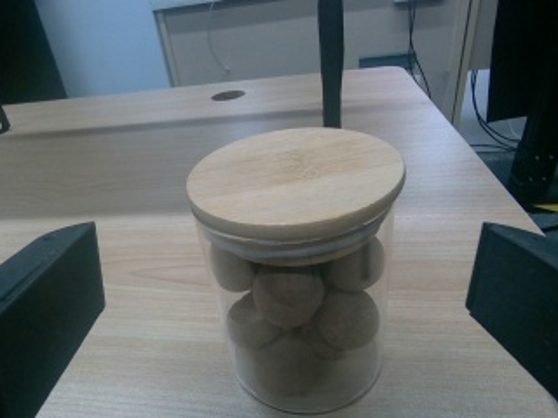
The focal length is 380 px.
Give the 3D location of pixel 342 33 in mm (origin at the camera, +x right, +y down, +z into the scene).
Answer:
(36, -101, 221)

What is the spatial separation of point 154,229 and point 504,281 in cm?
20.1

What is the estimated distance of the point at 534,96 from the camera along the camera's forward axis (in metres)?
1.306

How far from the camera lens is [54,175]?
1.099 ft

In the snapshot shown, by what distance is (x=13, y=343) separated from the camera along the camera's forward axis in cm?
5.8

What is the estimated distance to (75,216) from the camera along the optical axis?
0.262 metres

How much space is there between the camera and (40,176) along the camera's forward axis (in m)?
0.336

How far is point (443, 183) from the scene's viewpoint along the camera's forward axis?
0.265 metres

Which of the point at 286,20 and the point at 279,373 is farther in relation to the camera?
the point at 286,20

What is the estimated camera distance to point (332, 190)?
12.2cm

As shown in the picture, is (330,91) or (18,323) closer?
(18,323)

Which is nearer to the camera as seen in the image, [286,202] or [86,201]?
[286,202]

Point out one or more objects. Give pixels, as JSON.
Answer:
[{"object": "untouched glass jar", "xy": [299, 270]}]

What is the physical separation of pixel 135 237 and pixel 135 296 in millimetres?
54

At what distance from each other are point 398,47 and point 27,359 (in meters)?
1.673

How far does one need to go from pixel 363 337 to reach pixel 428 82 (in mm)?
1649

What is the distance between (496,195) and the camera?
0.815 ft

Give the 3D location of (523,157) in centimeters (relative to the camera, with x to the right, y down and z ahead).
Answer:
(84.6, -17.9, 137.3)
